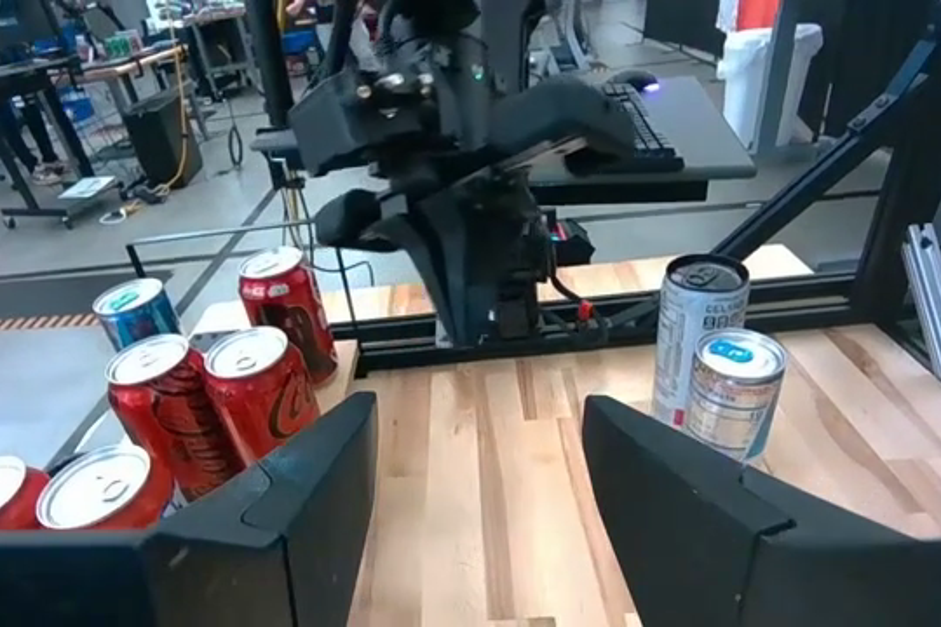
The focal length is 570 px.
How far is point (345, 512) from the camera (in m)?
0.080
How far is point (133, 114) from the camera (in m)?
3.847
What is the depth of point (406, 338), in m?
0.646
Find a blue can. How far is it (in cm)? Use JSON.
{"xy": [133, 307], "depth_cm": 42.2}
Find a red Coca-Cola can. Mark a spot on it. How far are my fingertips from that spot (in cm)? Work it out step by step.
Where the fingertips would meet: at (482, 417), depth: about 11.0 cm
Red Coca-Cola can: at (260, 385), depth: about 35.2 cm
Ahead = object depth - fingertip depth = 35.2 - 11.0 = 24.2 cm
Right of the fingertips: about -11.6 cm
Down from the fingertips: about 2.3 cm
Total distance = sqrt(ahead^2 + right^2 + down^2) = sqrt(24.2^2 + (-11.6)^2 + 2.3^2) = 26.9 cm
